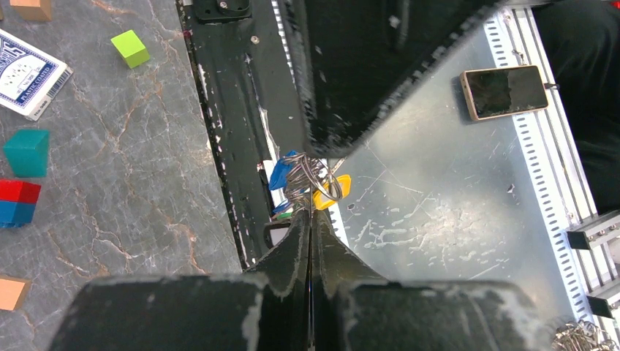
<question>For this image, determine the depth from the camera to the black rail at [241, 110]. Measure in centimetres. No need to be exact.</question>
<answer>~39 cm</answer>
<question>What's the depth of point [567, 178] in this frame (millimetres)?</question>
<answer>~530 mm</answer>
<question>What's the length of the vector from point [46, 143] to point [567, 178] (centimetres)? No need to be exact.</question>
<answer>~73 cm</answer>
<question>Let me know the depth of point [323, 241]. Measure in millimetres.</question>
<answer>~101 mm</answer>
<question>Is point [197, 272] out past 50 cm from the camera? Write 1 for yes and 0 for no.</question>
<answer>0</answer>
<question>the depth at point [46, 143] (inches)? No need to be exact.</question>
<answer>~13 in</answer>
